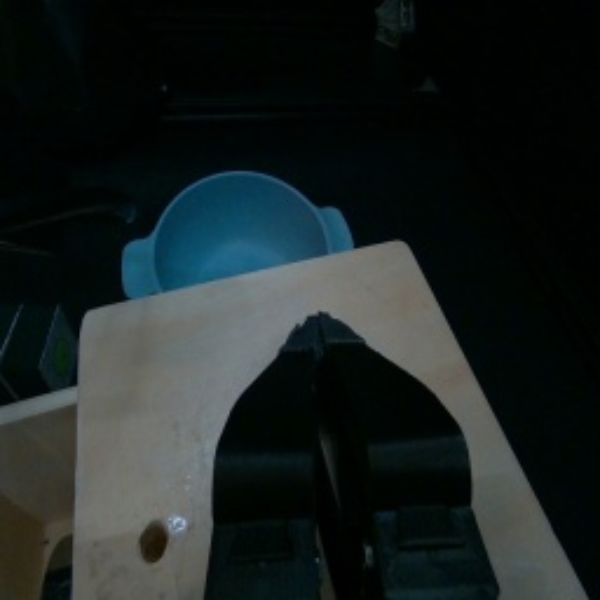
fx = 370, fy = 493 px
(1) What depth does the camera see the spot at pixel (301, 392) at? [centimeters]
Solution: 9.2 cm
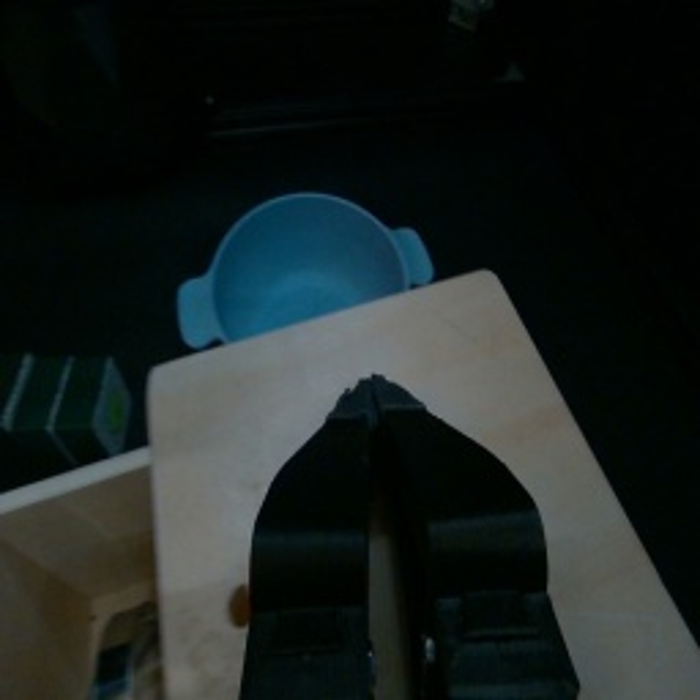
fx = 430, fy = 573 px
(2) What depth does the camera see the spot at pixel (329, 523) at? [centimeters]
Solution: 7.3 cm
